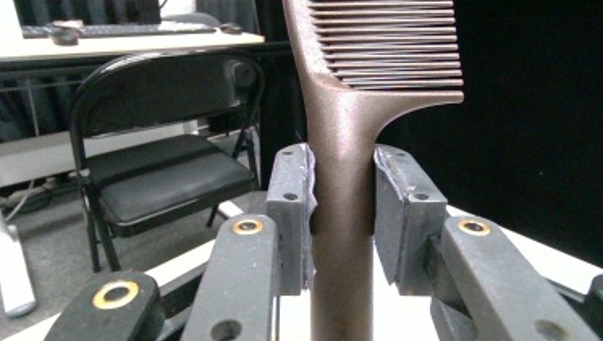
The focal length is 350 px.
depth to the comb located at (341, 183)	10.1cm
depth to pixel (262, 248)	6.8cm
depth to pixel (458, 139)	104.0cm
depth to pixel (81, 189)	80.6cm
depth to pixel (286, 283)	8.4cm
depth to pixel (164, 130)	133.4cm
